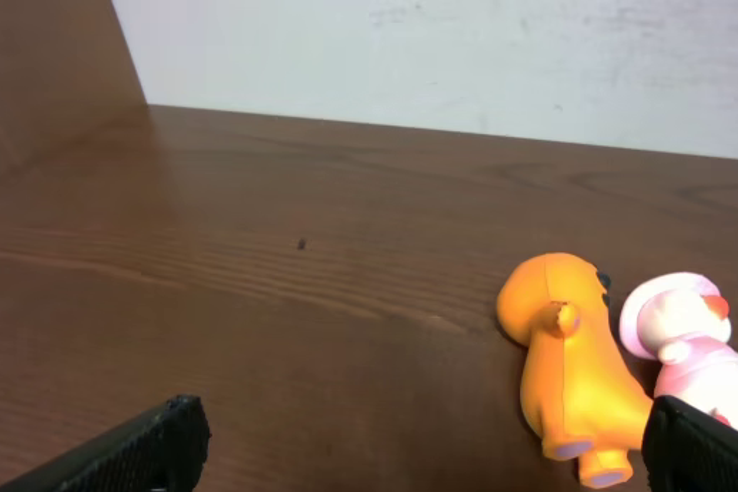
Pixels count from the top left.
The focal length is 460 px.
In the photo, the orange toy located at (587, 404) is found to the right of the gripper.
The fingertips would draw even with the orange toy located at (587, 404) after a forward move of 3.9 in.
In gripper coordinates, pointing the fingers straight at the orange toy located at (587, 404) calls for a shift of 3.2 in right and 3.5 in down.
